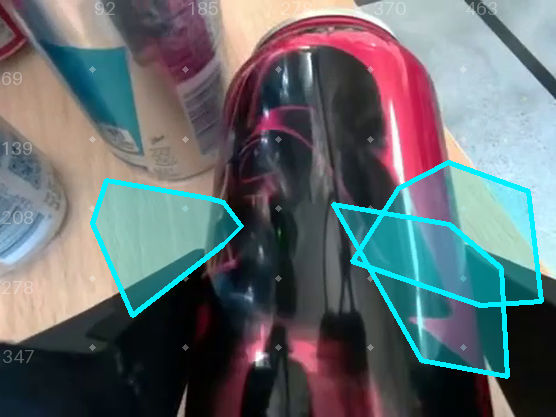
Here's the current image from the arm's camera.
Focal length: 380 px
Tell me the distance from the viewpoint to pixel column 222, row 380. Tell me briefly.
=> Looks like 7.4cm.
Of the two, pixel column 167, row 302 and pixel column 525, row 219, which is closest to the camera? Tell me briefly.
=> Pixel column 167, row 302.
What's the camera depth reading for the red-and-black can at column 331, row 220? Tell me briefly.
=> 7.5cm or so.
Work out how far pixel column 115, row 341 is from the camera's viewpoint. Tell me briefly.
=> Maybe 6.3cm.
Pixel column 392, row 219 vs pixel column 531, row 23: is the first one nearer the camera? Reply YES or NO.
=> YES.
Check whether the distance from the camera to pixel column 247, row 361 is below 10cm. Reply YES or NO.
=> YES.
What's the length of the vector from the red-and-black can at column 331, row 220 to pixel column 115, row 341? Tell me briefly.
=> 4.4cm or so.
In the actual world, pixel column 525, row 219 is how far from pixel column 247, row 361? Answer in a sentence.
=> It comes to 135.2cm.
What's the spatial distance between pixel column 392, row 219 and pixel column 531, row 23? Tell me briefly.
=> Straight line: 199.0cm.
